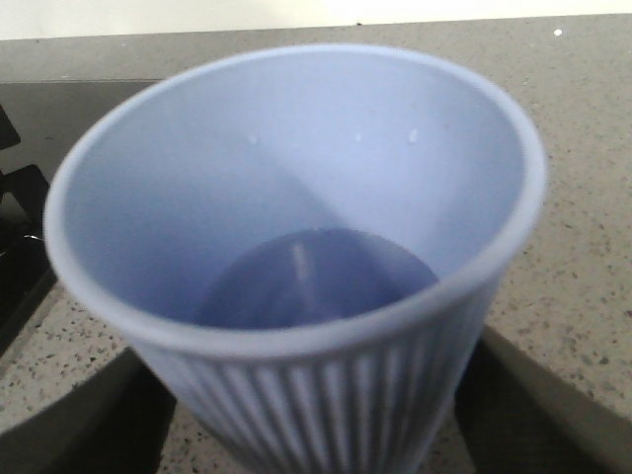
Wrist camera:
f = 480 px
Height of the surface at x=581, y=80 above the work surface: 0 centimetres
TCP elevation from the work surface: 5 centimetres
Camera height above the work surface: 15 centimetres
